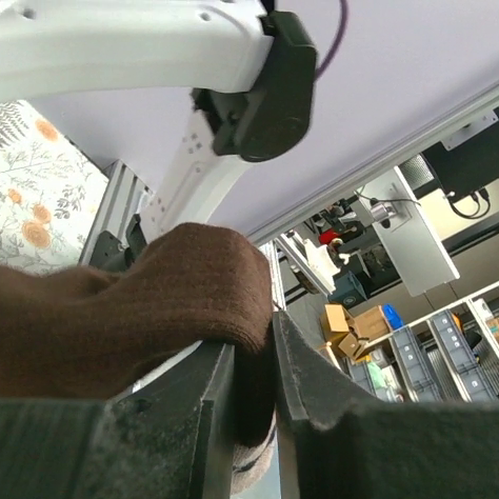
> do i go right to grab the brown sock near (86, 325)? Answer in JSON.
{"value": false}
